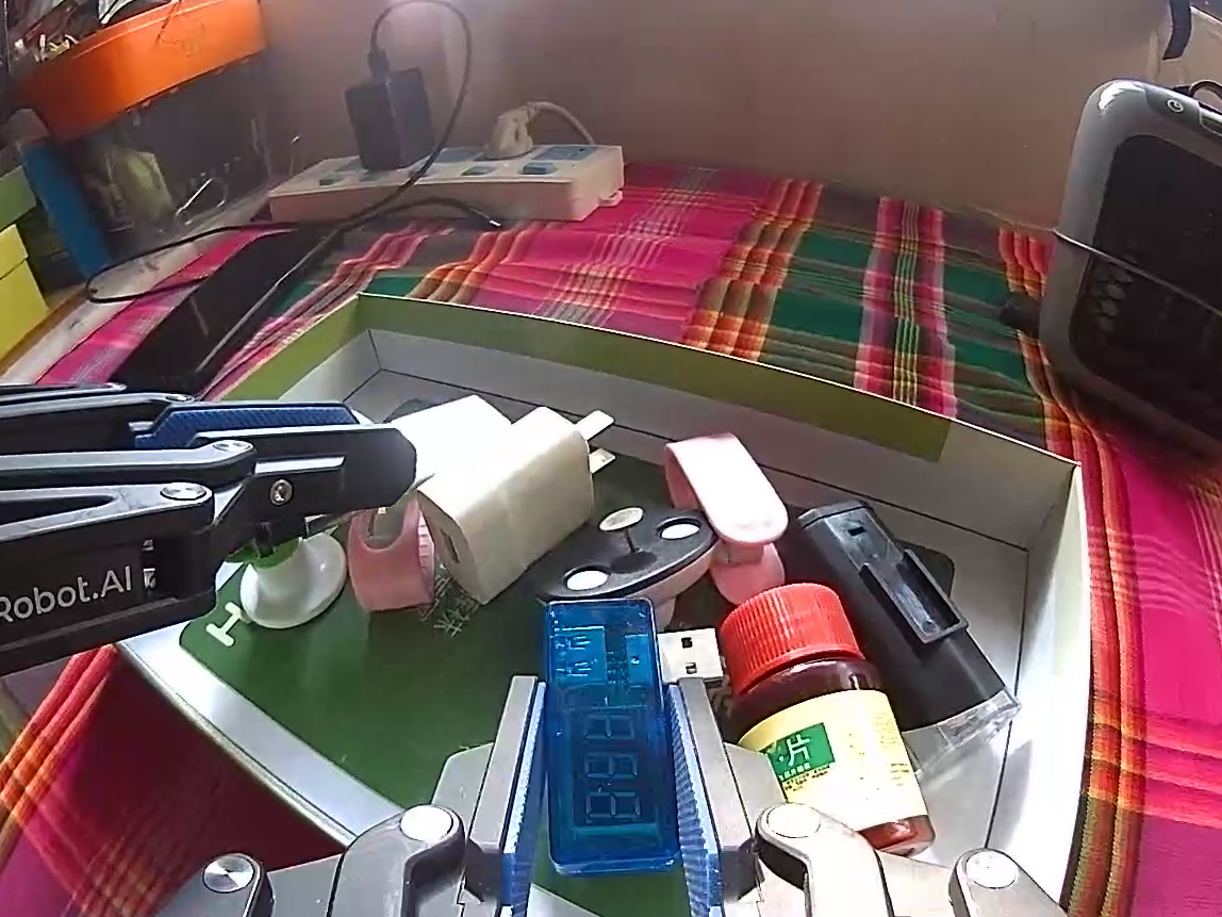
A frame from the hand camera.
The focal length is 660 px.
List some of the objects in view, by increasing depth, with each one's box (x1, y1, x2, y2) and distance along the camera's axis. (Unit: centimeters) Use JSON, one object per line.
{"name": "brown bottle red cap", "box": [719, 583, 862, 694], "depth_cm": 12.1}
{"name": "black plastic device", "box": [779, 502, 1004, 731], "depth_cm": 12.4}
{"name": "black oval device", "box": [528, 505, 716, 603], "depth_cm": 14.2}
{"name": "white power adapter", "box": [417, 407, 612, 603], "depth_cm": 14.4}
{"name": "pink plastic clip", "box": [347, 495, 434, 612], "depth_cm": 15.2}
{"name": "pink plastic clip", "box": [664, 433, 788, 604], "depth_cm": 15.5}
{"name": "white suction cup", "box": [240, 534, 347, 629], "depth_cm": 16.2}
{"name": "black plastic device", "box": [114, 227, 324, 393], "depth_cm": 26.7}
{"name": "white power strip", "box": [268, 144, 624, 222], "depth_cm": 31.8}
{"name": "black power adapter", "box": [345, 47, 434, 170], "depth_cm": 34.0}
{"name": "white power adapter", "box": [480, 100, 595, 159], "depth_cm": 34.9}

